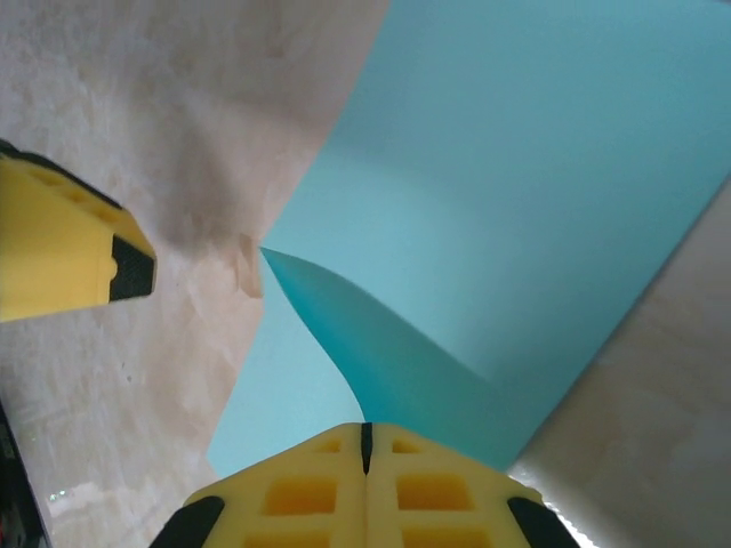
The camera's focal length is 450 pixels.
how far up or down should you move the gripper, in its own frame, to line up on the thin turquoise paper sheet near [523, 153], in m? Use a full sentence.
In the end effector's frame, the vertical correction needed to align with the thin turquoise paper sheet near [523, 153] is 0.054 m up.
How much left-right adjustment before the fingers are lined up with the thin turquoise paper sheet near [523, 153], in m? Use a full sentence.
To be in line with the thin turquoise paper sheet near [523, 153], the fingertips should slide 0.035 m to the right.
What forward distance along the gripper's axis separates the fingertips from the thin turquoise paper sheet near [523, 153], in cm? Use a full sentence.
The approach-axis offset between the TCP and the thin turquoise paper sheet near [523, 153] is 3.5 cm.
